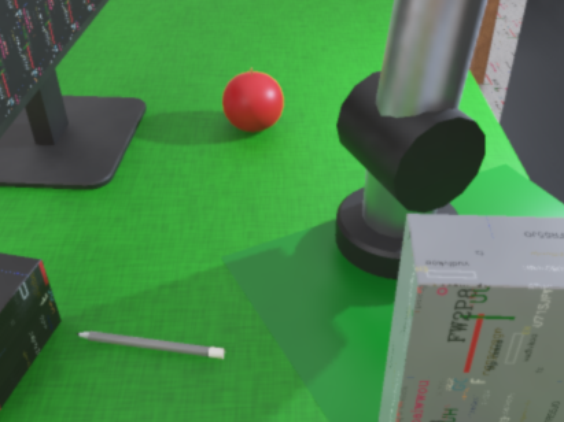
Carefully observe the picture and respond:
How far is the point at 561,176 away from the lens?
4.935ft

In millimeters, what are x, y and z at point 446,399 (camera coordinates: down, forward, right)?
(112, 386, 98)

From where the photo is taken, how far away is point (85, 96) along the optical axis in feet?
3.13

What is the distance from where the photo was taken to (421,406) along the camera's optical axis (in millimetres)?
391

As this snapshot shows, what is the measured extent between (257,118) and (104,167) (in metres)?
0.20

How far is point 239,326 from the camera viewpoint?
60.6 centimetres

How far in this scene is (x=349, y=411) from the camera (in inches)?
20.87

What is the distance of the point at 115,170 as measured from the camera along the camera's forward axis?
809 millimetres

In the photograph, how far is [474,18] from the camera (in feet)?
1.74

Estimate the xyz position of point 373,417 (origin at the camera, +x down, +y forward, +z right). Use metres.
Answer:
(0.167, 0.526, 0.074)

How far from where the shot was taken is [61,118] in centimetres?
86.4

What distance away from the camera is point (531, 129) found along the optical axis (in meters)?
1.68

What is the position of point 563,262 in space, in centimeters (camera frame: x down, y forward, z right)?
(2.7, 34.3, 14.8)

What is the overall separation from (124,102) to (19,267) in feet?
1.41
